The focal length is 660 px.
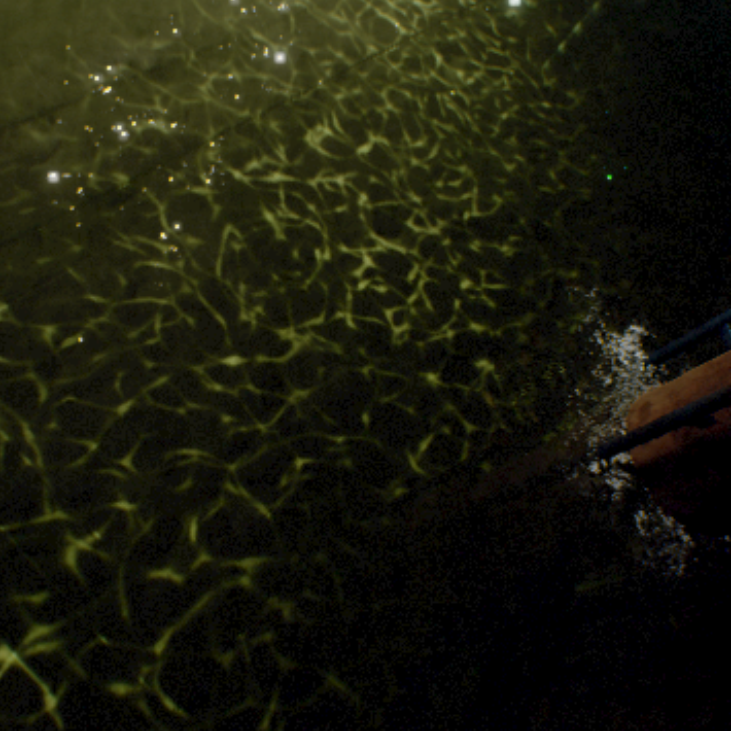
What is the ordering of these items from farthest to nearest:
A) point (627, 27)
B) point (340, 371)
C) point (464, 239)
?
1. point (627, 27)
2. point (464, 239)
3. point (340, 371)

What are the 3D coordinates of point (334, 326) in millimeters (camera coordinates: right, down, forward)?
(-455, -530, 9071)

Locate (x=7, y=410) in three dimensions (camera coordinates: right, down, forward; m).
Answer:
(-3.81, 0.49, 6.62)

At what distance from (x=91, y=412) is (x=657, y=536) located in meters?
5.62

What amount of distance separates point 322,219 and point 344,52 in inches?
151

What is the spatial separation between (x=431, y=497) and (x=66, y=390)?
415cm

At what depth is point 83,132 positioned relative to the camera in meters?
8.33

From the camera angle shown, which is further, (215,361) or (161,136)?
(161,136)

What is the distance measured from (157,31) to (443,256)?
18.3ft

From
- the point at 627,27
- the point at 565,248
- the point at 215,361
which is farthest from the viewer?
the point at 627,27

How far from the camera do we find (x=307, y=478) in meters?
7.87

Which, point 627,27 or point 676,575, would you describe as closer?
point 676,575

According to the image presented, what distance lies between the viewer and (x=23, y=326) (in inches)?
281

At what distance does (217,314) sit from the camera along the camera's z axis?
8474 mm

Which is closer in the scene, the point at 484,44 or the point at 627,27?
the point at 484,44

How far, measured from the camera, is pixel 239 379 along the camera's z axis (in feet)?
26.9

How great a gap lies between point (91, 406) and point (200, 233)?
2.95 meters

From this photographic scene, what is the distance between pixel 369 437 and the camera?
8501 mm

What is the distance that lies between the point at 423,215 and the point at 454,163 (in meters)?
1.50

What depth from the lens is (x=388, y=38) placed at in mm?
12799

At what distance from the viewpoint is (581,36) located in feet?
47.6

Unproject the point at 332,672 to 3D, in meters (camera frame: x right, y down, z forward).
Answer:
(-0.36, 3.13, 6.70)

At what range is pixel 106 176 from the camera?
27.2 ft
